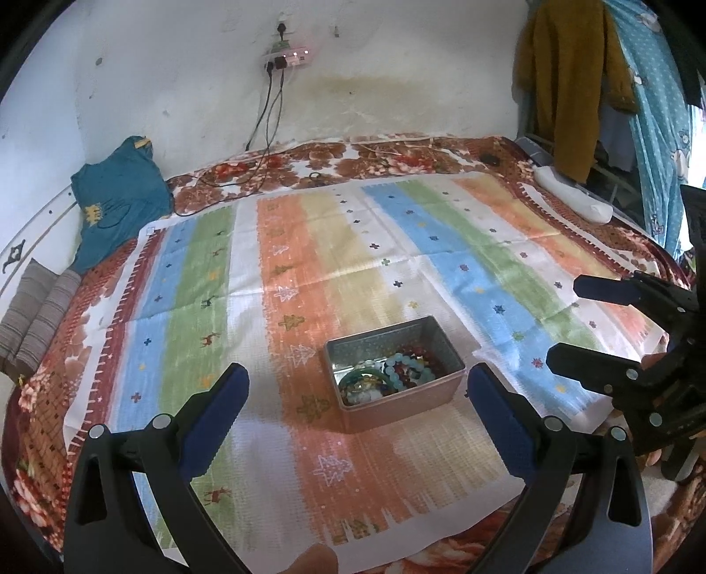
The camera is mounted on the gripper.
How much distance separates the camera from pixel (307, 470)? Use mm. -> 241 mm
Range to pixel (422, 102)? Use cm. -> 95.7 cm
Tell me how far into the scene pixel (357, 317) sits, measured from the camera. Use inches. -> 16.5 in
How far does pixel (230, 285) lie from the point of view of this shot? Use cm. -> 46.5 cm
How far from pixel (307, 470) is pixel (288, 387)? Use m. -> 0.112 m
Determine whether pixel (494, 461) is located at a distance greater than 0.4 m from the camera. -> no
